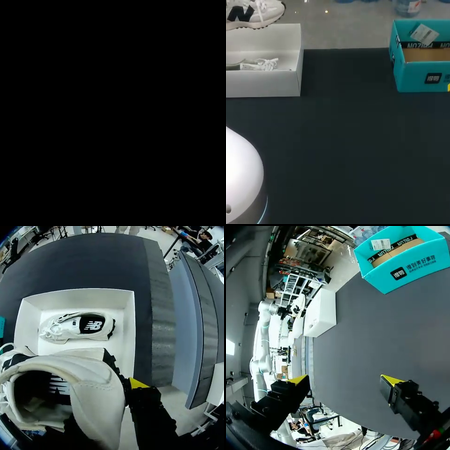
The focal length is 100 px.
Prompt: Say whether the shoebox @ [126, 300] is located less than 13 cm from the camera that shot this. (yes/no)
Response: No.

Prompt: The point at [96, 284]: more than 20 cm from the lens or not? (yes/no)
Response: Yes.

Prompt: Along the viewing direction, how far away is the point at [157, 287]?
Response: 39 cm.

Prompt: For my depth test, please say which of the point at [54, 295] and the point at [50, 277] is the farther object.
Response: The point at [50, 277].

